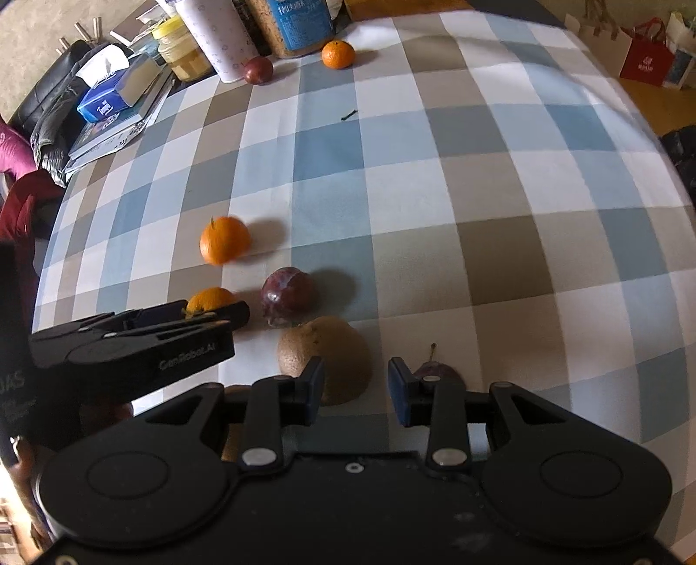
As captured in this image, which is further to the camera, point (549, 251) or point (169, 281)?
point (169, 281)

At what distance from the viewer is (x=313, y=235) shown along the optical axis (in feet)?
0.822

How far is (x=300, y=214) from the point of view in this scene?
0.259 metres

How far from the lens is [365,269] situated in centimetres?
23.3

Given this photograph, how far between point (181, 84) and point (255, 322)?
438 millimetres

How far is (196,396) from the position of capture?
0.259 feet

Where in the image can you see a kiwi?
[324, 357]

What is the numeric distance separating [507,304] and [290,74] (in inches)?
13.76

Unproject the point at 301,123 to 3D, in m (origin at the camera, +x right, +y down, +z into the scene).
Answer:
(-0.055, -0.162, 0.295)

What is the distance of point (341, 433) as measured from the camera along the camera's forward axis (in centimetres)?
20.1

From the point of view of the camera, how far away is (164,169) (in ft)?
1.065

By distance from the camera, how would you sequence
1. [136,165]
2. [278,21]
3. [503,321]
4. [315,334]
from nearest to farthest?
1. [315,334]
2. [503,321]
3. [278,21]
4. [136,165]

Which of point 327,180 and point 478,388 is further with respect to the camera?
point 327,180

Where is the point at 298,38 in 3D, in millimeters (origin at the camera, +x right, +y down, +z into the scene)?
(-71, -304, 309)

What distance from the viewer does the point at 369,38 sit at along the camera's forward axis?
317 mm

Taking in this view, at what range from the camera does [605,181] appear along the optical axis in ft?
0.703

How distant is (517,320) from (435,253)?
75mm

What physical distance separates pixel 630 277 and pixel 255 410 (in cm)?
26.9
